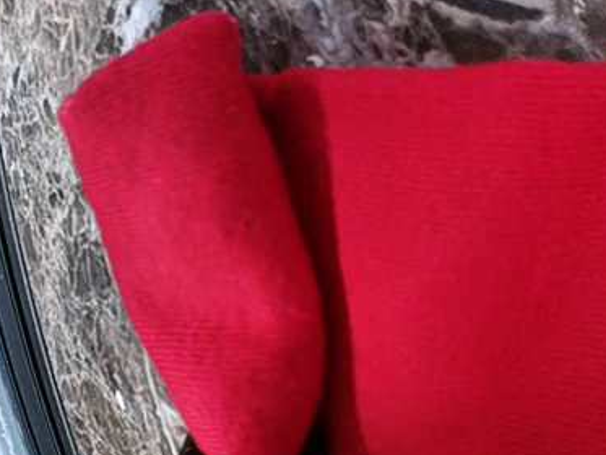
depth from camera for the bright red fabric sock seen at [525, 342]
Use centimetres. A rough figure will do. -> roughly 5 centimetres
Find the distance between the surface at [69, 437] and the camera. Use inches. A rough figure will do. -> roughly 6 inches
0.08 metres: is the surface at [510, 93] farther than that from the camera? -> no
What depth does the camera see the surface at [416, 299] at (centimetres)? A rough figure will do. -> roughly 6 centimetres
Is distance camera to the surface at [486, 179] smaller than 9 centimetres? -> yes
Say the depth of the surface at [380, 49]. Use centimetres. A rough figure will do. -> roughly 7 centimetres
